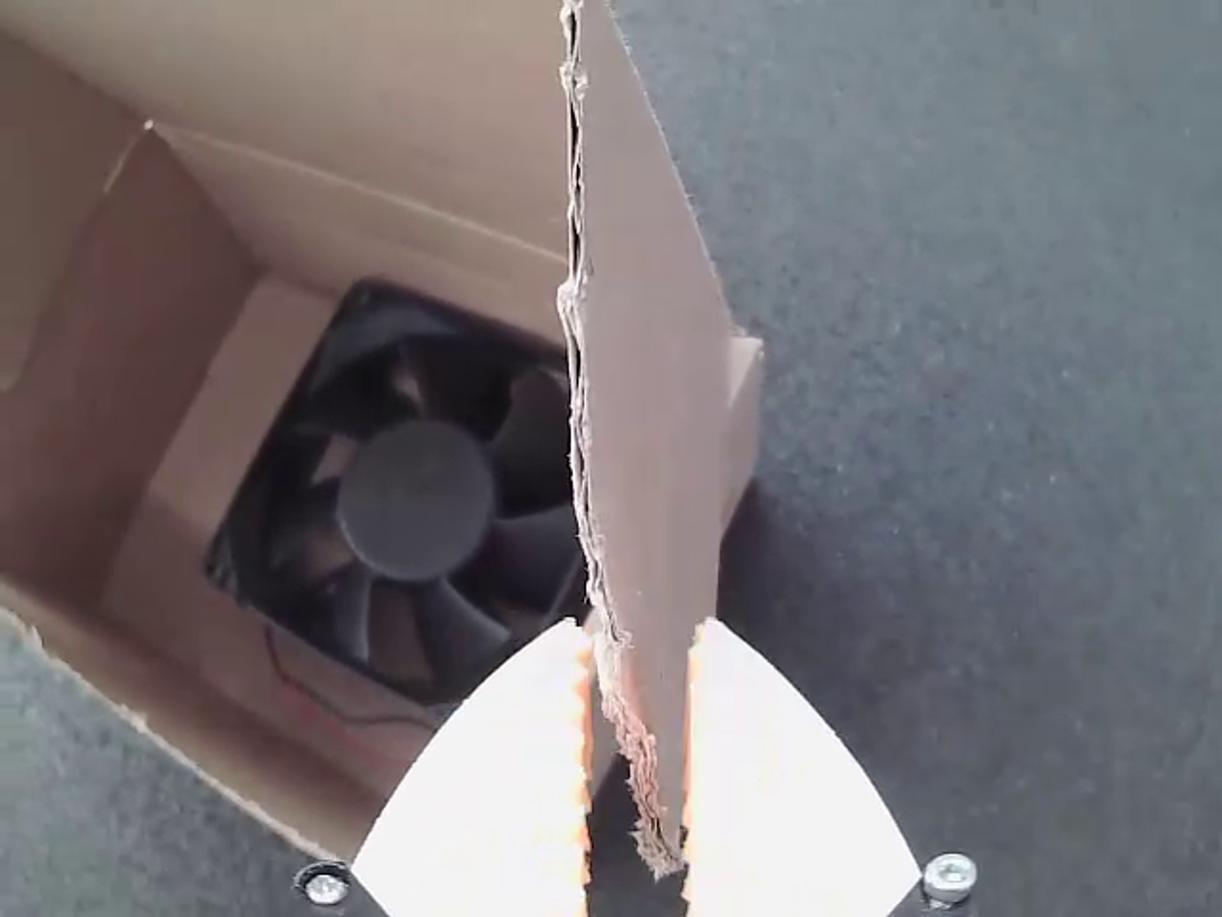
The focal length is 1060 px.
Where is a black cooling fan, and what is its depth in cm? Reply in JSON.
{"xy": [401, 530], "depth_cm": 25.2}
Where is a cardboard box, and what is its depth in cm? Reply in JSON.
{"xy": [222, 161], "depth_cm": 23.7}
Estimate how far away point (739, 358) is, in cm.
20.9
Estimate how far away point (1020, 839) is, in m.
0.25
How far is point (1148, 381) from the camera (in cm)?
27.9
